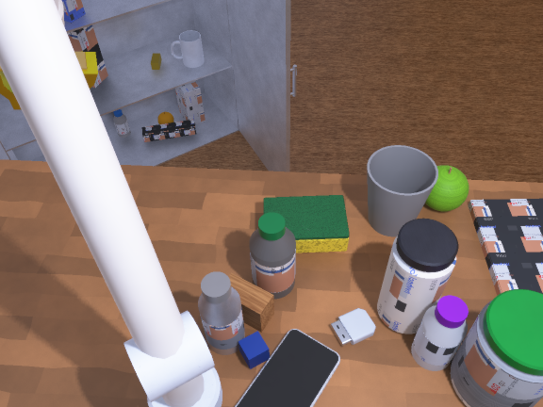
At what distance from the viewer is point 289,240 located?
58.0 cm

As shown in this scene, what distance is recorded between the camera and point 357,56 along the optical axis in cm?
231.3

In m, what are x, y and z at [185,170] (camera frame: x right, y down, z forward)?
(-0.132, -0.050, 0.785)

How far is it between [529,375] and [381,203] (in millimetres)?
261

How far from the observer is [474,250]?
677 mm

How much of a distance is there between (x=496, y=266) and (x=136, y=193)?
0.503 metres

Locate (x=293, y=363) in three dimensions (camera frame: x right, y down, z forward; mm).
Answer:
(25, 179, 573)

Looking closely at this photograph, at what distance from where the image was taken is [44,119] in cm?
32.6

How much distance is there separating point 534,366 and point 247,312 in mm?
294

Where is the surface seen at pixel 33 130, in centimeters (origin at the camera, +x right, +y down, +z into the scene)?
(-15.6, -4.8, 33.7)

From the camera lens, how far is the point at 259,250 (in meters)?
0.575

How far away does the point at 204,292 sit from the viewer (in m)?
0.510

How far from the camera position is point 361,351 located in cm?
58.8

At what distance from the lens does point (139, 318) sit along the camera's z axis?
0.417m

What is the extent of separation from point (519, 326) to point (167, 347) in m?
0.315

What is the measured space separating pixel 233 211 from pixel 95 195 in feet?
1.245

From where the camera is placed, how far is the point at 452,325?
0.505 m
